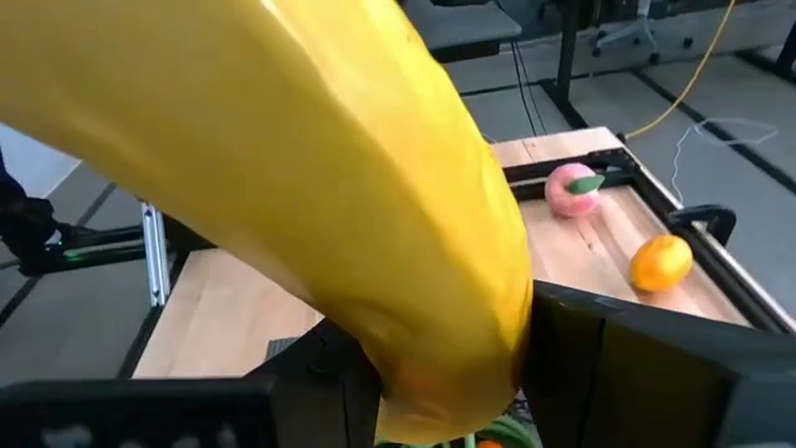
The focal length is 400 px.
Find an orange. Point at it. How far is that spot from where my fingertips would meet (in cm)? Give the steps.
Where the fingertips would meet: pixel (445, 292), depth: about 10.9 cm
Orange: pixel (659, 263), depth: about 46.2 cm
Forward = object depth - fingertip depth = 46.2 - 10.9 = 35.3 cm
Right of the fingertips: about 28.3 cm
Down from the fingertips: about 2.7 cm
Total distance = sqrt(forward^2 + right^2 + down^2) = sqrt(35.3^2 + 28.3^2 + 2.7^2) = 45.3 cm
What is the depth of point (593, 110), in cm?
250.0
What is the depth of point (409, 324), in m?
0.072
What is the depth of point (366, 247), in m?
0.063
